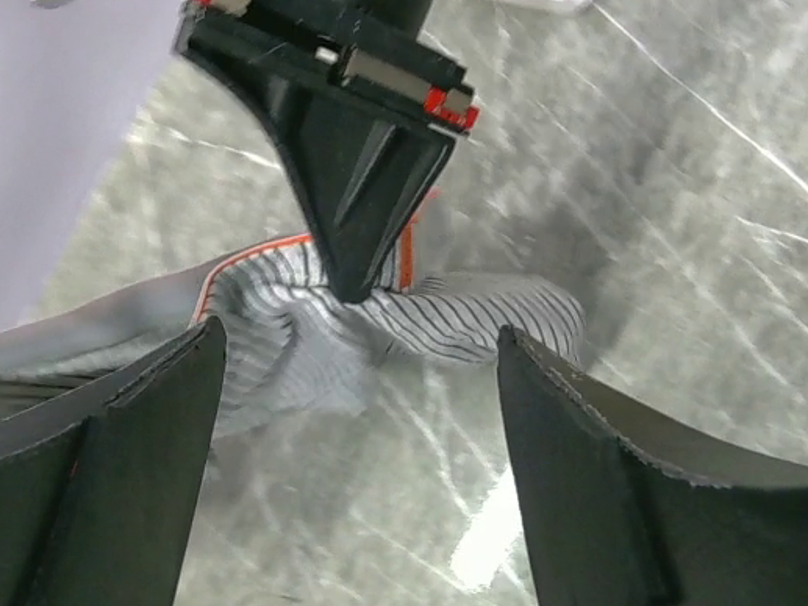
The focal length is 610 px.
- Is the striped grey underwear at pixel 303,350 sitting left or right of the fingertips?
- left
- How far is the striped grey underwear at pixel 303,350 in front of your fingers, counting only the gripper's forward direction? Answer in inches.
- about 2.5 in
